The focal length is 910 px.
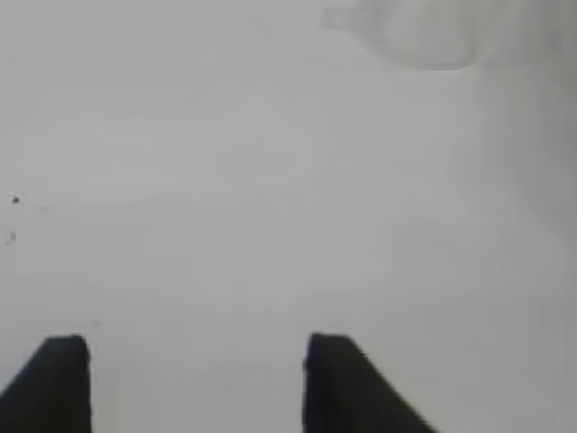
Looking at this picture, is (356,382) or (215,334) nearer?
(356,382)

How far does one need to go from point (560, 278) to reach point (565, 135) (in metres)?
0.079

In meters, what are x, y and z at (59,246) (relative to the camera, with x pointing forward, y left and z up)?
(0.418, 0.106, -0.014)

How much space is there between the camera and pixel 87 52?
476 millimetres

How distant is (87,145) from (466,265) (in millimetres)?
189

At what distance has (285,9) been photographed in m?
0.496

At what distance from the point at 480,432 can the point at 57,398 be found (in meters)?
0.316

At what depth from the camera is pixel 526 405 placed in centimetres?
39.7

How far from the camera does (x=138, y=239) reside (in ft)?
1.385

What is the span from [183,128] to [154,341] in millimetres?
114

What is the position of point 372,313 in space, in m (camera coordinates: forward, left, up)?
(0.412, -0.037, -0.043)

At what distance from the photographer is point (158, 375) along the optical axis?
391 millimetres

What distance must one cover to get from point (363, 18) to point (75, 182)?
0.587ft

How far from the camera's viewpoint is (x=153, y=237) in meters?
0.423

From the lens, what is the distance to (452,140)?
459 millimetres

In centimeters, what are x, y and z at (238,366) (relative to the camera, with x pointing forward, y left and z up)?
(39.6, 2.2, -6.5)

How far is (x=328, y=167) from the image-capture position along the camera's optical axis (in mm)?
448

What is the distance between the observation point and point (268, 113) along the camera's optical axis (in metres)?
0.461

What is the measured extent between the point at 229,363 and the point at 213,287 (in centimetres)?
3.7

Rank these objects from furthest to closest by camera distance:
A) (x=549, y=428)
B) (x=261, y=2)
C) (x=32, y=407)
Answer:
(x=261, y=2), (x=549, y=428), (x=32, y=407)

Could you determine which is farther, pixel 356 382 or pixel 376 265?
pixel 376 265

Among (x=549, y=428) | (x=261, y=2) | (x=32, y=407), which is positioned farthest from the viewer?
(x=261, y=2)
